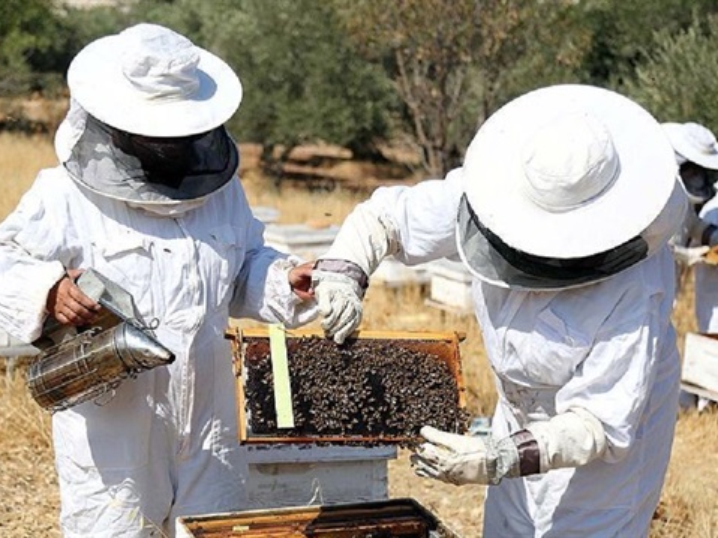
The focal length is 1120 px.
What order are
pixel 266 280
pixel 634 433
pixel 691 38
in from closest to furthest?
pixel 634 433, pixel 266 280, pixel 691 38

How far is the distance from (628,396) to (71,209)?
75.4 inches

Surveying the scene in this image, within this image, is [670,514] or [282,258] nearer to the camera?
[282,258]

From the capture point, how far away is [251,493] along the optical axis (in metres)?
4.64

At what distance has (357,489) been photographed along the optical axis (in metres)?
4.89

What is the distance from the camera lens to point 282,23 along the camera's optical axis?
23.3 meters

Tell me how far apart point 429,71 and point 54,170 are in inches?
656

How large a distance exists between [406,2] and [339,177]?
9818 millimetres

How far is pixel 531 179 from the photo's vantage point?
3149 mm

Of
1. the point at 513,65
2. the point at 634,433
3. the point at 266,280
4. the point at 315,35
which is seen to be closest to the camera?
the point at 634,433

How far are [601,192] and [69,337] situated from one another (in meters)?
1.79

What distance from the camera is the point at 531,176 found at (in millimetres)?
3147

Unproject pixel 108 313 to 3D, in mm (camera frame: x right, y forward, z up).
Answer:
(-797, 3557, -143)

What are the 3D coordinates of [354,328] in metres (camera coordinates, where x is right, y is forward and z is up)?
(-0.01, 3.63, -0.19)

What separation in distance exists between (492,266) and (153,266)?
120 centimetres

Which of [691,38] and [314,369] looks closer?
[314,369]

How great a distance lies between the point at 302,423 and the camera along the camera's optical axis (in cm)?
351

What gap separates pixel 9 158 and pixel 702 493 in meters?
14.1

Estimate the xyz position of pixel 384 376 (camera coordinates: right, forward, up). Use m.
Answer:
(0.08, 3.71, -0.36)

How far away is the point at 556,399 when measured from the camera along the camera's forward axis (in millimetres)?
3291

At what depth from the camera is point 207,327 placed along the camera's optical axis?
12.9 ft

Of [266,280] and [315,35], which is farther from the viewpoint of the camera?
[315,35]

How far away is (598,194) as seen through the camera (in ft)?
10.4
